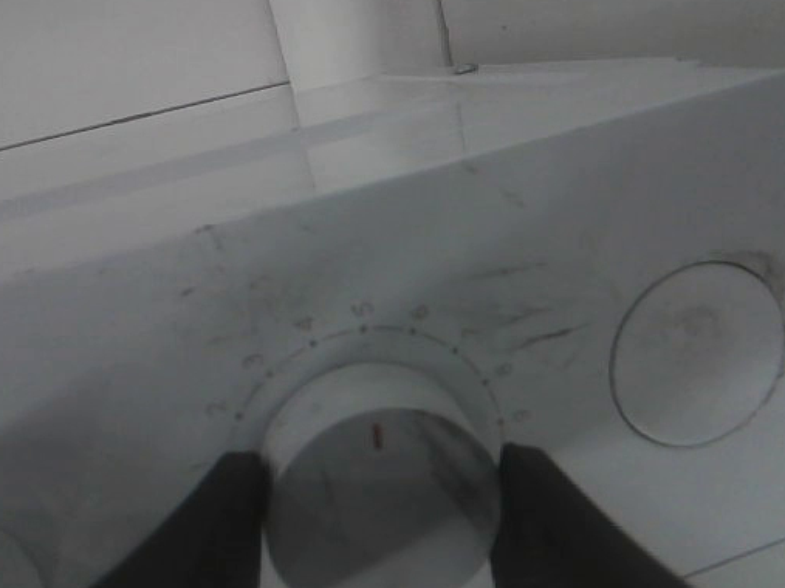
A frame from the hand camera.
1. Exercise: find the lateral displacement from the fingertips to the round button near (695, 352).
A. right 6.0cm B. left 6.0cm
A.
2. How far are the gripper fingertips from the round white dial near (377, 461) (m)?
0.010m
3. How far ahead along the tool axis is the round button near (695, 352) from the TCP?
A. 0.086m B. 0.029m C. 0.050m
B.
